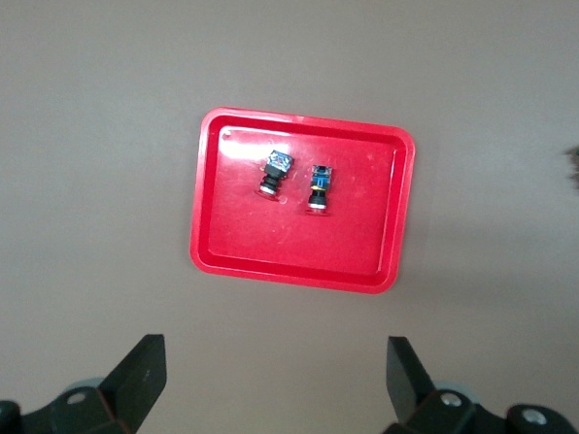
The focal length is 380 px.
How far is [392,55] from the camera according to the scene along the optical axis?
0.586m

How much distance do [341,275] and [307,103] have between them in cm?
28.4

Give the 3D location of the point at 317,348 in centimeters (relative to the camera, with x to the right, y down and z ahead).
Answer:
(4.8, 22.5, 64.3)

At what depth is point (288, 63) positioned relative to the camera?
0.597 meters

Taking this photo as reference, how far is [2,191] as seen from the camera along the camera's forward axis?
0.646 metres

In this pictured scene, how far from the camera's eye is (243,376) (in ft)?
2.151

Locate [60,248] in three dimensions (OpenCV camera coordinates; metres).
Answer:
(-0.391, 0.053, 0.651)

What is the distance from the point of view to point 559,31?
22.30 inches

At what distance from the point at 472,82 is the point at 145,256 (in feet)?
1.988

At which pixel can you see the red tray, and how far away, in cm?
(297, 272), 61.5 cm

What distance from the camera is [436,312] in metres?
0.624

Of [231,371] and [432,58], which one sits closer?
[432,58]

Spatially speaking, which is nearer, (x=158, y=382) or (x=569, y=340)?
(x=158, y=382)

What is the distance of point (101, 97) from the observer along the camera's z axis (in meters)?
0.620

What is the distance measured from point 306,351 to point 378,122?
0.401 meters

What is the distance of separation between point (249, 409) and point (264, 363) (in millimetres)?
90

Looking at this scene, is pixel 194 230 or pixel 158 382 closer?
pixel 158 382

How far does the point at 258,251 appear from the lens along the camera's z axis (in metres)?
0.630
